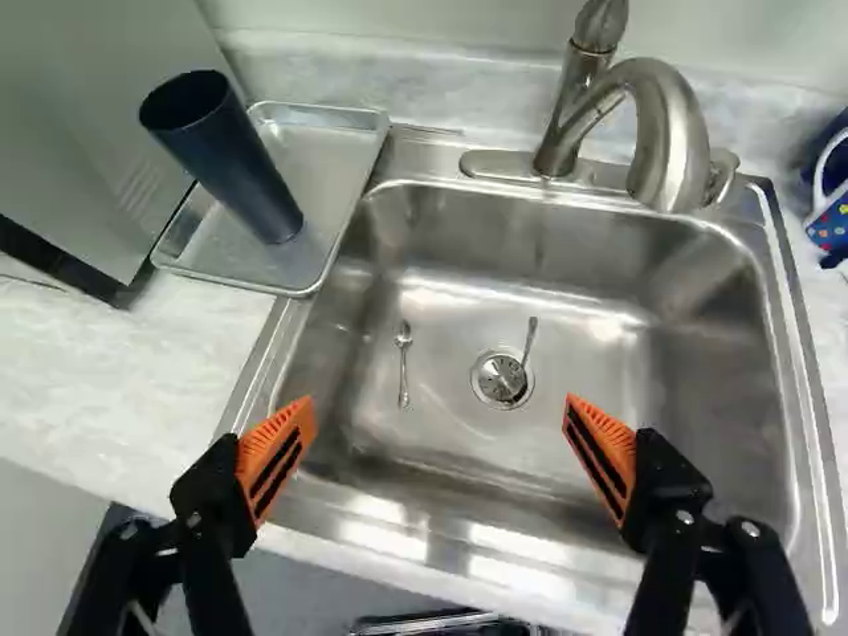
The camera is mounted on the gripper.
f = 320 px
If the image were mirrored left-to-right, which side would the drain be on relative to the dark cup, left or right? left
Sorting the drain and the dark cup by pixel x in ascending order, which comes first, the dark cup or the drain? the dark cup
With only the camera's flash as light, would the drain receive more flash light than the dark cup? no
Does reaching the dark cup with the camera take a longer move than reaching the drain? no
